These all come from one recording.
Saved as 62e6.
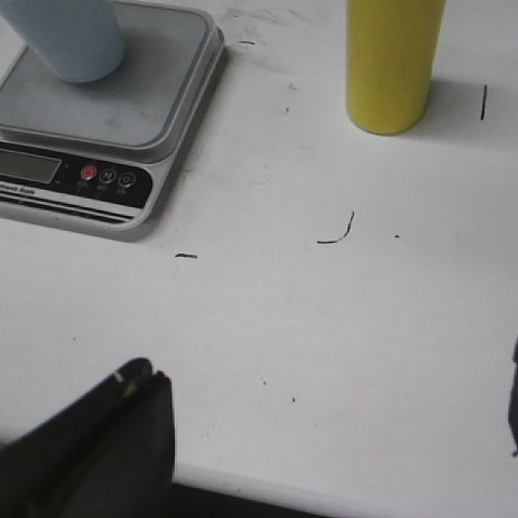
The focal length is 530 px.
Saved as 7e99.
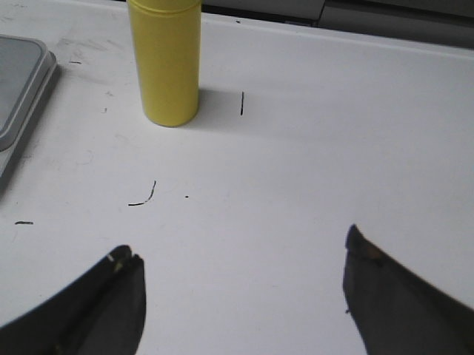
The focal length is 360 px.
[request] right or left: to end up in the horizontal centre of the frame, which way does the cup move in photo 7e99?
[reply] right
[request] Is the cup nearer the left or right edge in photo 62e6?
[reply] right
